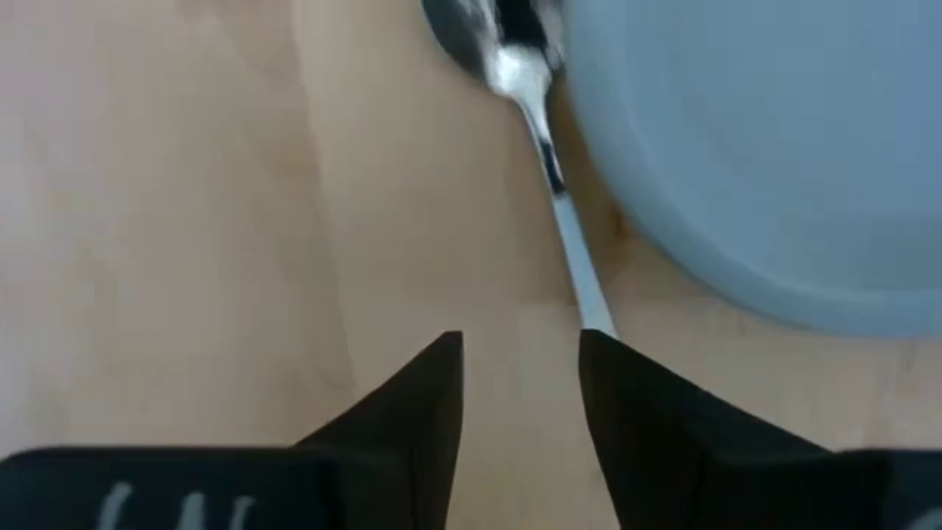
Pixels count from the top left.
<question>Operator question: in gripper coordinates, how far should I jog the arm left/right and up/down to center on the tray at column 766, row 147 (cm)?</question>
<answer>It's 5.8 cm right and 4.3 cm up in the gripper's frame.</answer>
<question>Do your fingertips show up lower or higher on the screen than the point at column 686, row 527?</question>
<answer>The fingertips are higher in the picture.</answer>
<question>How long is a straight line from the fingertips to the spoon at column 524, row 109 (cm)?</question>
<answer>I estimate 5.6 cm.</answer>
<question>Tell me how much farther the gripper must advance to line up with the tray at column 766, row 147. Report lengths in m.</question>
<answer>Looks like 0.018 m.</answer>
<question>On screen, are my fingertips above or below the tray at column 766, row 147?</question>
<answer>In the photo, the fingertips are below the tray at column 766, row 147.</answer>
